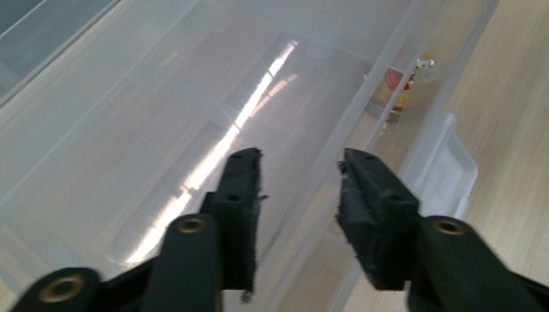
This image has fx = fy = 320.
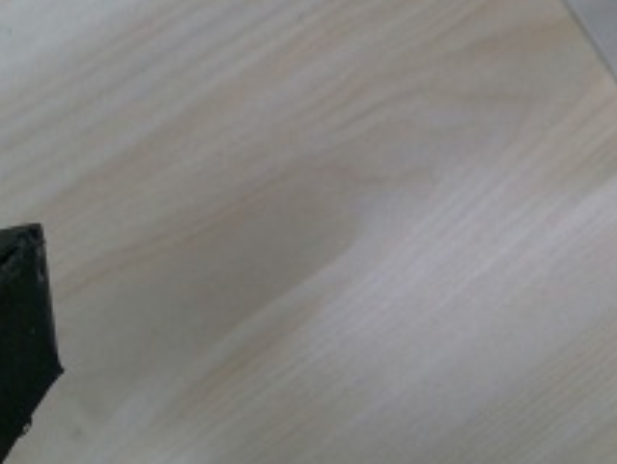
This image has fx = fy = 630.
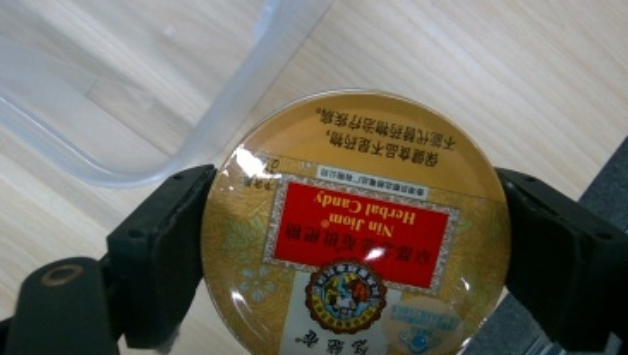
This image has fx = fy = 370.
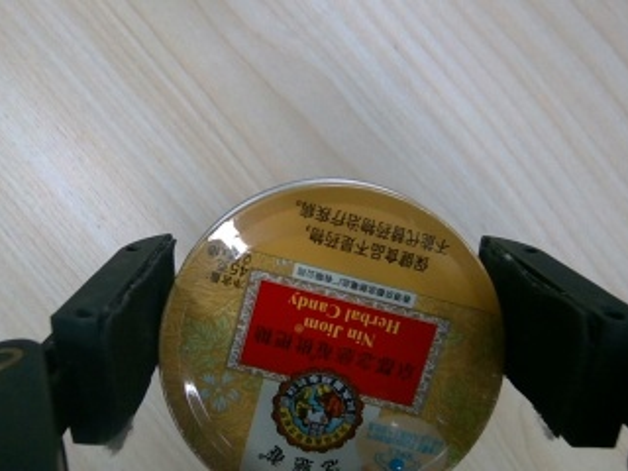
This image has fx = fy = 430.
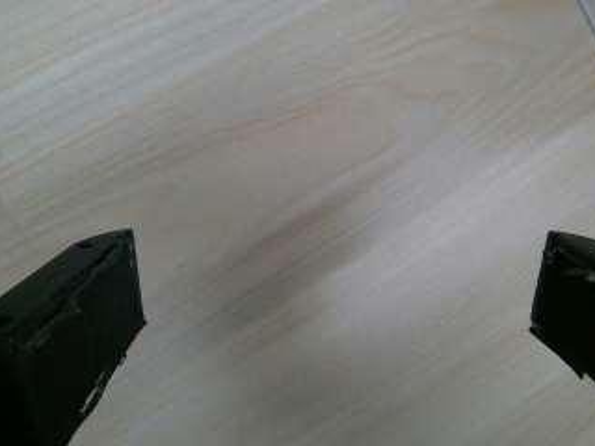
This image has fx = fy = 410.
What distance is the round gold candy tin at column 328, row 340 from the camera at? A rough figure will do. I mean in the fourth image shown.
75 mm

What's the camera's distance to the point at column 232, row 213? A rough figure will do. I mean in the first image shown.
79 mm

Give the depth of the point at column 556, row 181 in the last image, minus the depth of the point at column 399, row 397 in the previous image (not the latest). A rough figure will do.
94 mm

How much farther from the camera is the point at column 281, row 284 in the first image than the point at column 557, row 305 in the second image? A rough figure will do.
40 mm

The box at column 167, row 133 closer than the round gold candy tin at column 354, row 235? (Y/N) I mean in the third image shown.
N

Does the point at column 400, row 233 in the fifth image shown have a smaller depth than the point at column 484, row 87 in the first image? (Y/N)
Y

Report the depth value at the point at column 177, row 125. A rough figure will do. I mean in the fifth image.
150 mm

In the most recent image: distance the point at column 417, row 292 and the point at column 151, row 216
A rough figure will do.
109 mm

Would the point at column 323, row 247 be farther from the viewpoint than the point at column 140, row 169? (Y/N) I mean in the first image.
N

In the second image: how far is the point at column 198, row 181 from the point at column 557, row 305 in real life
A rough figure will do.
118 mm

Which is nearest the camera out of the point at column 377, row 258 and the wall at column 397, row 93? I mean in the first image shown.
The point at column 377, row 258

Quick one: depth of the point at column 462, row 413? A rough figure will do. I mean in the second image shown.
195 mm

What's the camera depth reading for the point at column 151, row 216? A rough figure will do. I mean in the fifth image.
150 mm

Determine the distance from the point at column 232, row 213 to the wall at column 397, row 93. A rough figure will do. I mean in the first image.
237 mm

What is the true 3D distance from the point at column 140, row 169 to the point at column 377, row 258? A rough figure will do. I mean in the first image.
269 mm

